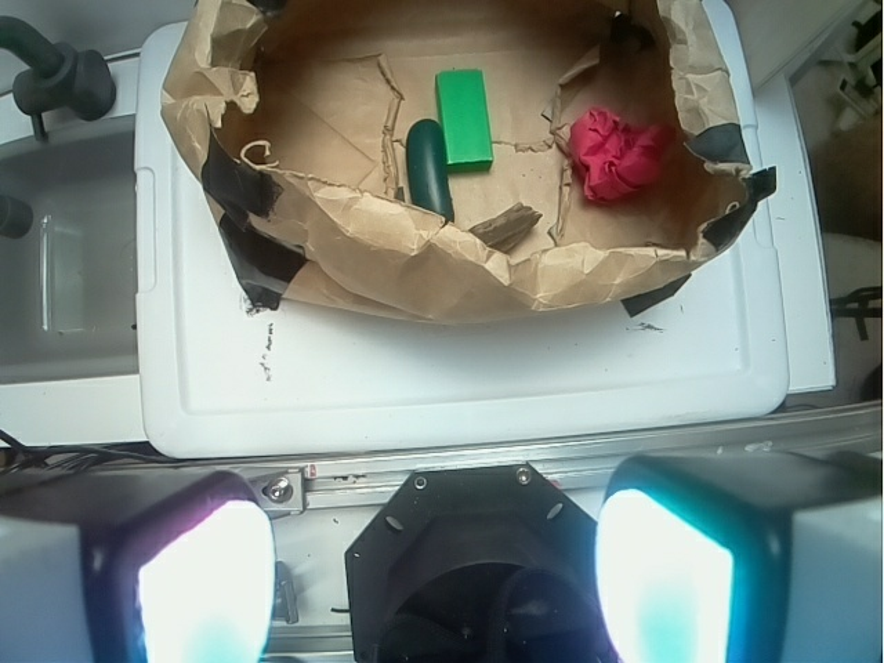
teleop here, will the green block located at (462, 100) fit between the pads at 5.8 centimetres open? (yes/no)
Yes
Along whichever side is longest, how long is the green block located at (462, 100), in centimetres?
About 6.3 centimetres
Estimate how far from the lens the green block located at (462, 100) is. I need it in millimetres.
About 277 millimetres
